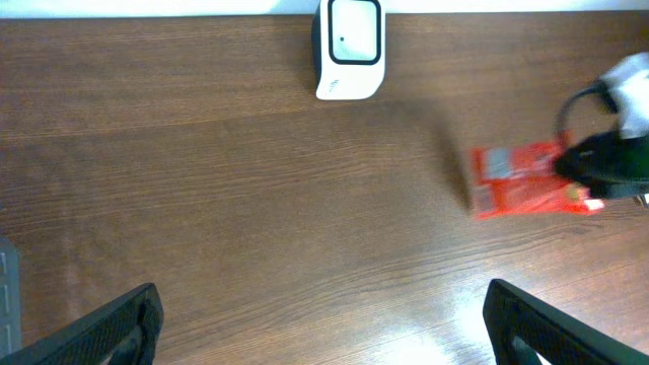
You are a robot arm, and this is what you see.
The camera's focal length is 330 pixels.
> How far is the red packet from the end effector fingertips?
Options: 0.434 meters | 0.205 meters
0.434 meters
